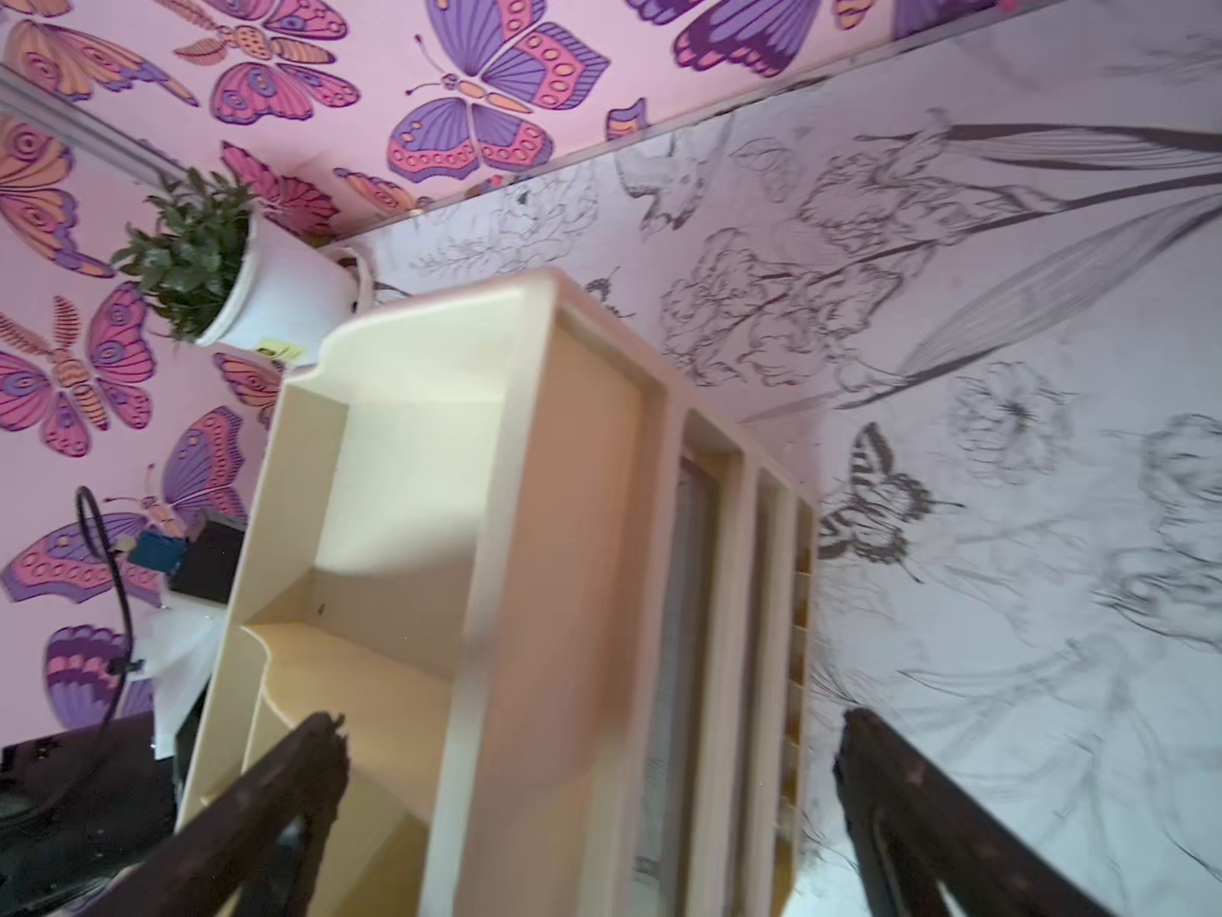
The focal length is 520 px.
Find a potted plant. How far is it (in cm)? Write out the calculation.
Location: (240, 288)
Edge pixels: (178, 339), (276, 225)
Span in the image = √((276 − 178)² + (339 − 225)²) = 150 px
Actual span ≈ 15.6 cm
Depth = focal length × actual span / span in the image = 520 × 15.6 / 150 = 54.1 cm
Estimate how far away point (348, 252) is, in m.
0.681
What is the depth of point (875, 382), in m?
0.322
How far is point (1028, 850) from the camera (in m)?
0.064
